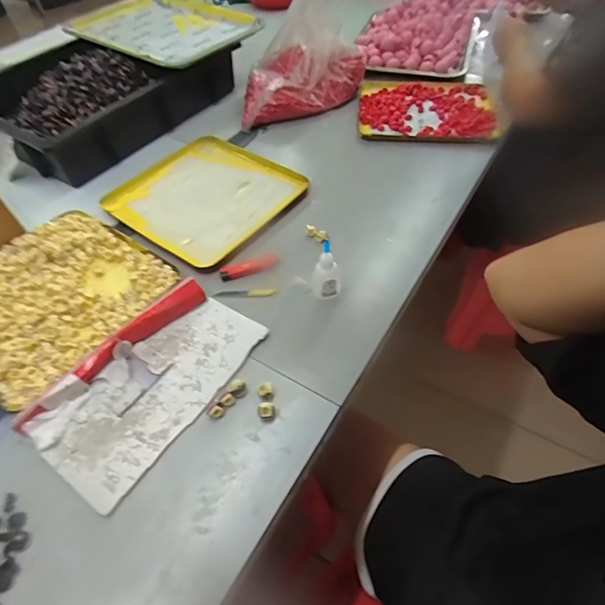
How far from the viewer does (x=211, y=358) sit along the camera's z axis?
0.46 meters

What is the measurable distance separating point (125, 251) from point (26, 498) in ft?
1.01

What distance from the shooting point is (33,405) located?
412mm

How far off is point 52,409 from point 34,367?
67mm

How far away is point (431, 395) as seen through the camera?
1.21m

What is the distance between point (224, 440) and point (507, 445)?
3.321 ft

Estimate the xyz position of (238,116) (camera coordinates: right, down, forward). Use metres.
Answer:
(-0.120, -0.352, 0.782)

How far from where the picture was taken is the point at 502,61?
3.185 ft

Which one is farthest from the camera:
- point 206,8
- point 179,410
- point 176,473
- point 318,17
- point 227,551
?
point 206,8

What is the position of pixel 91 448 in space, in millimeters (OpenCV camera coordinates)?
(-206, 142, 404)

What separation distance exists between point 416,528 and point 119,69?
33.31 inches

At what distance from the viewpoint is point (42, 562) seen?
347 mm

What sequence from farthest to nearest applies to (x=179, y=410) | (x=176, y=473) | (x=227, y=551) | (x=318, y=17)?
(x=318, y=17), (x=179, y=410), (x=176, y=473), (x=227, y=551)

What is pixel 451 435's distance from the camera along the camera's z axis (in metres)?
1.19

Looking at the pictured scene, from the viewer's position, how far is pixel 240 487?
1.250 ft

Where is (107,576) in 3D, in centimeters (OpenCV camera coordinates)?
(-15.9, 22.3, 33.7)

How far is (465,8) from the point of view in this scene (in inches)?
37.23

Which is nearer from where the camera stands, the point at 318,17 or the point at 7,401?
the point at 7,401

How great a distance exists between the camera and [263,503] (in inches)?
14.79

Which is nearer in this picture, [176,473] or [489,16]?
[176,473]

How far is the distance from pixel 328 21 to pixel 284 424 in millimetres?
714

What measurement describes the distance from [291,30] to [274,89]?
0.13 m
